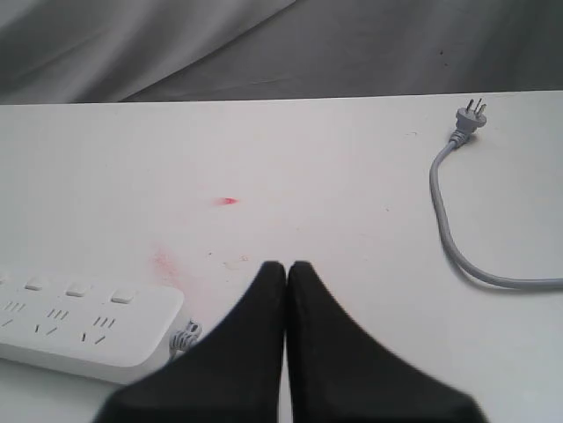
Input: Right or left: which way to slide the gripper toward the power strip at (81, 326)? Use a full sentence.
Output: Relative to my fingers, the power strip at (81, 326) is on my left.
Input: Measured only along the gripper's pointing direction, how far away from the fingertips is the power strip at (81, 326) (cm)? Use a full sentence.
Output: Along where the gripper points, the separation between its tips and the power strip at (81, 326) is 16.2 centimeters.
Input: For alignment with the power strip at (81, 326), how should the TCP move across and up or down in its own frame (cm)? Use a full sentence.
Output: Move the gripper 14.3 centimeters to the left and 12.6 centimeters down.
